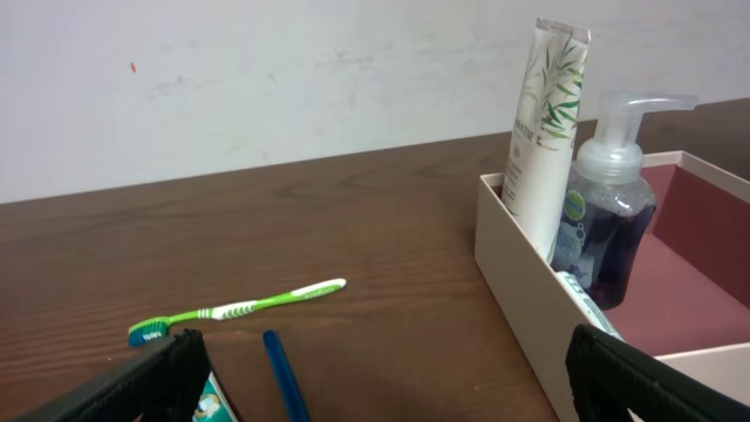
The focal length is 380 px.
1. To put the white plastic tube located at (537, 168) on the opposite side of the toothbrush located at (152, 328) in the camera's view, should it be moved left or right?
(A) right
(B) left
(B)
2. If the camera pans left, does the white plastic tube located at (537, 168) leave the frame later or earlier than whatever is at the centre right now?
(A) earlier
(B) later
(A)
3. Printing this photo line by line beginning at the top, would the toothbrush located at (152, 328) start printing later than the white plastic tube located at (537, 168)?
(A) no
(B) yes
(B)
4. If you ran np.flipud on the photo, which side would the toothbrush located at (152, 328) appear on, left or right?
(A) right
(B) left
(B)
